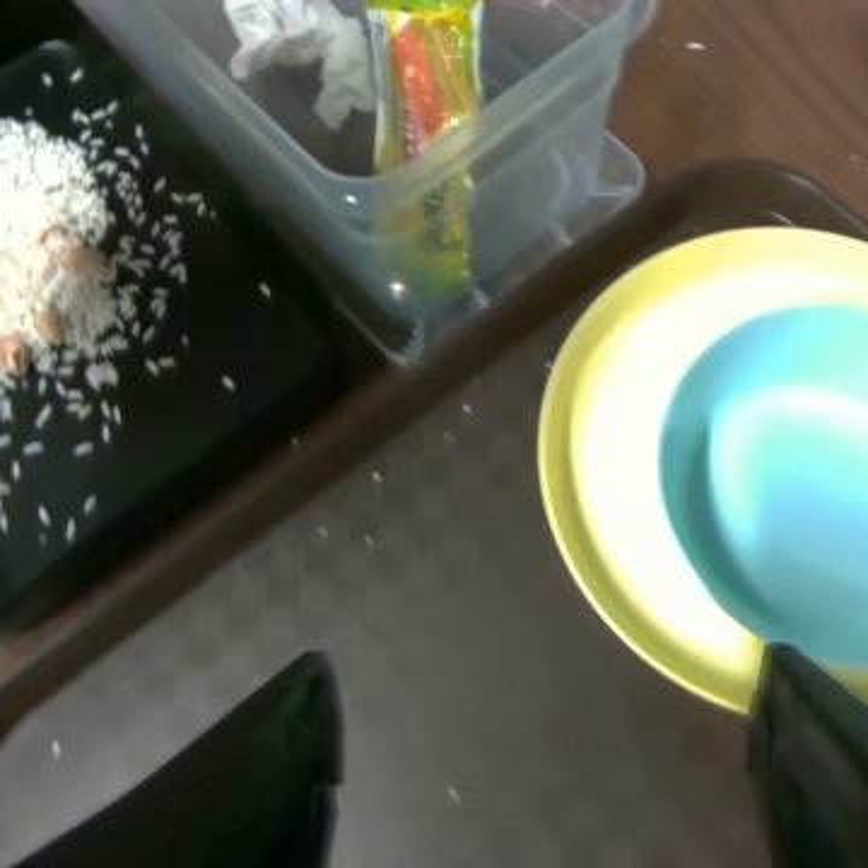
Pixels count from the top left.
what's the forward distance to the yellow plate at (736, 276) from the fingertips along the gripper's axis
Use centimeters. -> Estimated 23.9 cm.
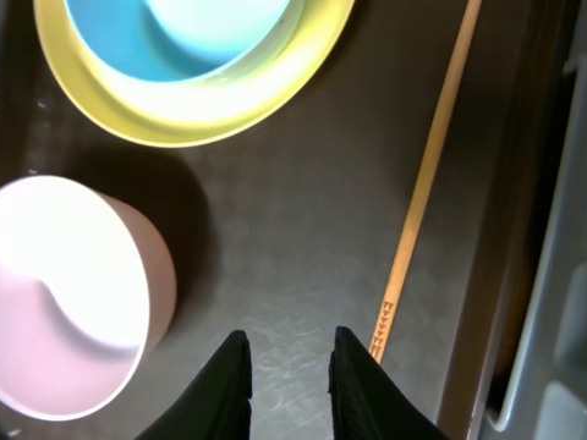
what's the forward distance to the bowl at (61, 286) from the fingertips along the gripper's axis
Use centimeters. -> Estimated 13.1 cm.
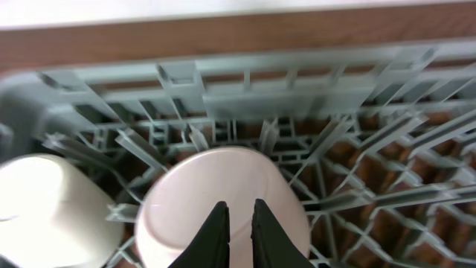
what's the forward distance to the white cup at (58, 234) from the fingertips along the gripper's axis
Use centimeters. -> Estimated 3.6 cm.
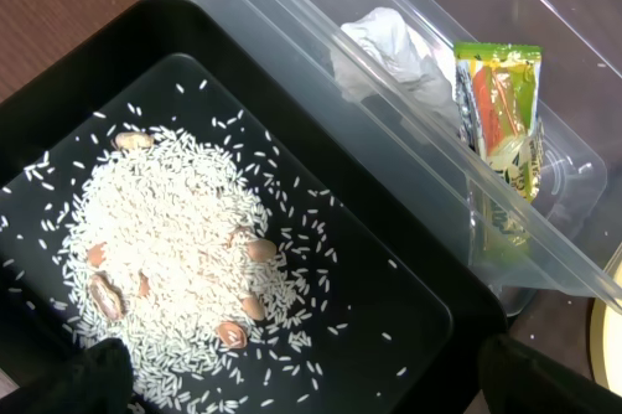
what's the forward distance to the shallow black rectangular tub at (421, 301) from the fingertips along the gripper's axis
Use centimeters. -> Estimated 12.9 cm.
